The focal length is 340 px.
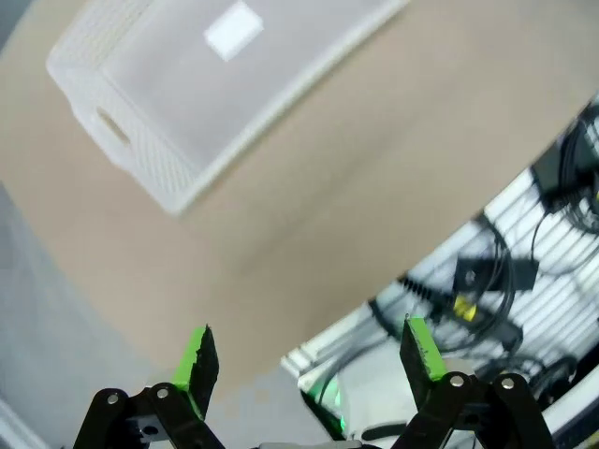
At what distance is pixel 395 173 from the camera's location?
0.312 metres

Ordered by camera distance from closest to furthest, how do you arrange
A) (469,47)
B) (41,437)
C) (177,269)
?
(469,47)
(177,269)
(41,437)

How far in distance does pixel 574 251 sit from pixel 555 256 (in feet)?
0.150

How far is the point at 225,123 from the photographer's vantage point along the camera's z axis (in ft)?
1.033

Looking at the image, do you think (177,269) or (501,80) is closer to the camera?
(501,80)

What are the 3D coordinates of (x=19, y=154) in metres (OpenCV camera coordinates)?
(-0.386, -0.103, 0.344)

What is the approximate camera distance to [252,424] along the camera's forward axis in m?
1.377

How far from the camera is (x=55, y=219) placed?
1.196 ft

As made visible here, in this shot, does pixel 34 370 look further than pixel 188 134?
Yes

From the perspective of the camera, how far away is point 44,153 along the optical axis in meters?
0.340

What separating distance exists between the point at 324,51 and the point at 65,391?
2.118m

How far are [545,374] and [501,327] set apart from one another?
0.172m

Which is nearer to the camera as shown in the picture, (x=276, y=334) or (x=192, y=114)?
(x=192, y=114)

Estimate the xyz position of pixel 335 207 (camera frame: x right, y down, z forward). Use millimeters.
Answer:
(35, -22, 327)

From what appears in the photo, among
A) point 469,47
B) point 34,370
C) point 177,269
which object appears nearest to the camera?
point 469,47

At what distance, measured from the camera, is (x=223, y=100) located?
0.309 metres

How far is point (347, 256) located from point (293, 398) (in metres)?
1.167

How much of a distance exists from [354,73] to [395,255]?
18.4 cm

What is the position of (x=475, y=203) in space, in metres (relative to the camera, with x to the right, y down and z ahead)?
(0.179, -0.026, 0.311)

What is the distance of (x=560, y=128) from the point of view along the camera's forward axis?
0.279 meters

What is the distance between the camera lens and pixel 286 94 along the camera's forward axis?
30.1 centimetres

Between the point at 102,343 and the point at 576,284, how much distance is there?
167.5 cm

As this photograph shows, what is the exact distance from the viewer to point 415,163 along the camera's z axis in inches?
12.11
